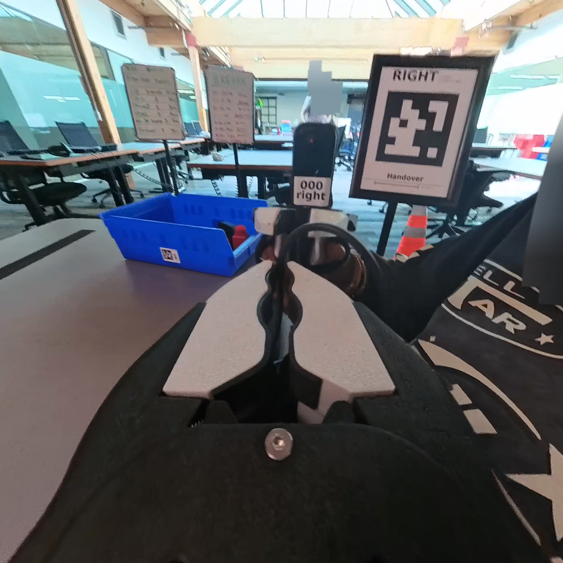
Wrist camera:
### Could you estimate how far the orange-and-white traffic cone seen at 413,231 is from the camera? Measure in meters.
Estimated at 1.394 meters.

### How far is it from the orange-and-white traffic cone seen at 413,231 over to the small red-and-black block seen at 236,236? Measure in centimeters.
Roughly 124.4 centimeters.

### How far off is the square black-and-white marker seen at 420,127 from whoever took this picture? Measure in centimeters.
Maybe 53.8 centimeters.

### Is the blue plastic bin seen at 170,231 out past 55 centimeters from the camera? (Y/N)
N

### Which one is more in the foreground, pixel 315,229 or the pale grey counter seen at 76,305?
The closer one is pixel 315,229.

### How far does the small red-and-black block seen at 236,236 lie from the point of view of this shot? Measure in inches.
About 21.0 inches from the camera.

